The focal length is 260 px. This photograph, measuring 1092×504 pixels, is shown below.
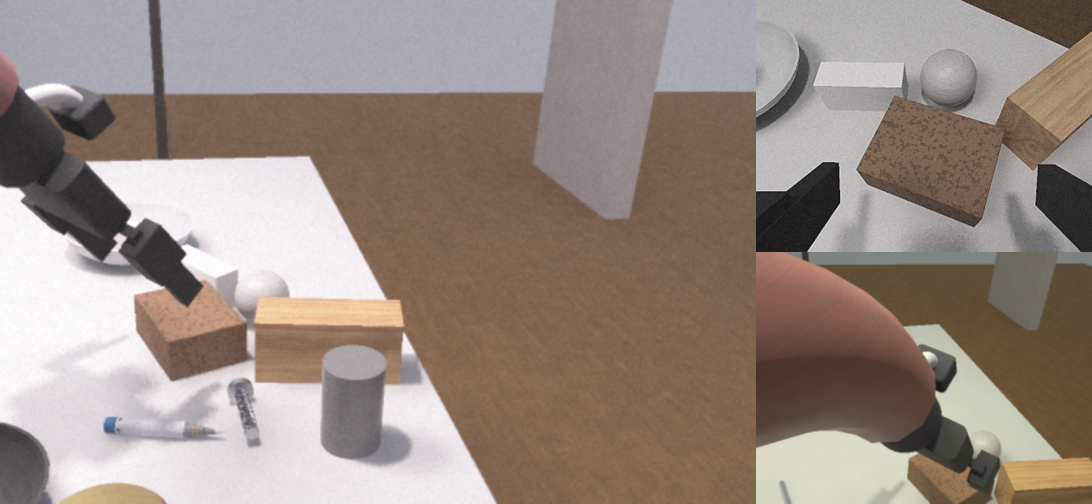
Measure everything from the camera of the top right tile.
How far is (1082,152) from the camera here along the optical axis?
0.252m

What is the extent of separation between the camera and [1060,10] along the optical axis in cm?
157.8

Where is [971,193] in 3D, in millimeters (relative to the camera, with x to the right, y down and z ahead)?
(34, 49, 194)

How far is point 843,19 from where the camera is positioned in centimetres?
35.5

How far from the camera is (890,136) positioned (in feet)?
0.714

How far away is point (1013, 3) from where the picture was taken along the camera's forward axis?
5.323 feet

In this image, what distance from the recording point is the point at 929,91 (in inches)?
9.82

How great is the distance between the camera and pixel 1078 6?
159.0 cm

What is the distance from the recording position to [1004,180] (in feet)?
0.791

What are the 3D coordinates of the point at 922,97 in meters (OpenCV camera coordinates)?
(-0.002, -0.031, 0.287)

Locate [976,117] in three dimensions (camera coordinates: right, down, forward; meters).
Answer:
(0.054, -0.009, 0.274)

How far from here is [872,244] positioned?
218mm
